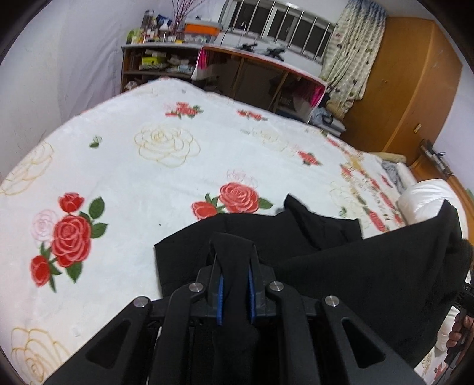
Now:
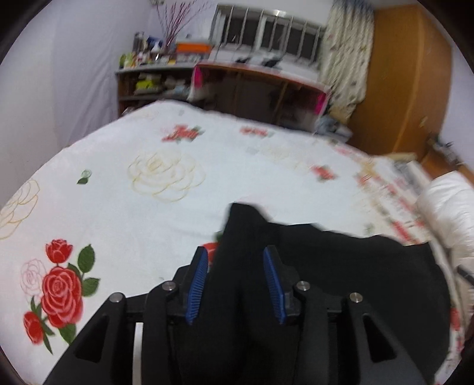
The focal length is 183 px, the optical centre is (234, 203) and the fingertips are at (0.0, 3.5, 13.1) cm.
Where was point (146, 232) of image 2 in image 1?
[149, 189]
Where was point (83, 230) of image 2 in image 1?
[94, 186]
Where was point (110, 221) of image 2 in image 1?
[118, 179]
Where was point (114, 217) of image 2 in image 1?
[122, 176]
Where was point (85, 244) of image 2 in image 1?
[96, 197]
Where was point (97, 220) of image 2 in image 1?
[107, 178]
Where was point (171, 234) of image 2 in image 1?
[170, 192]
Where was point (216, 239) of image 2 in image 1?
[205, 199]
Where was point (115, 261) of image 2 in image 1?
[121, 210]
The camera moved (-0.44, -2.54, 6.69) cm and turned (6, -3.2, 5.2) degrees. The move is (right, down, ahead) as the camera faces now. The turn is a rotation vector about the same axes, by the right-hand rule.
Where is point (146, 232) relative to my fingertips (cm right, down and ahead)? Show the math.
Match in image 1: (149, 189)
Lens distortion: too large to triangulate
Depth by eye ≈ 26.6 cm
Right of the camera ≈ -14.0 cm
Down from the camera ≈ 4.6 cm
From the fingertips = (right, down, depth) - fingertips = (-14.0, 4.6, 26.6) - (0.0, 3.5, 13.1) = (-14.0, 1.1, 13.5) cm
Between the fingers? no
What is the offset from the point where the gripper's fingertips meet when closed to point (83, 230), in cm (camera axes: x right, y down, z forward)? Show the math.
Match in image 1: (94, 186)
Lens distortion: too large to triangulate
Depth by eye ≈ 22.1 cm
Right of the camera ≈ -24.7 cm
Down from the camera ≈ 4.4 cm
From the fingertips = (right, down, depth) - fingertips = (-24.7, 4.4, 22.1) - (0.0, 3.5, 13.1) = (-24.7, 0.9, 9.0) cm
Between the fingers? no
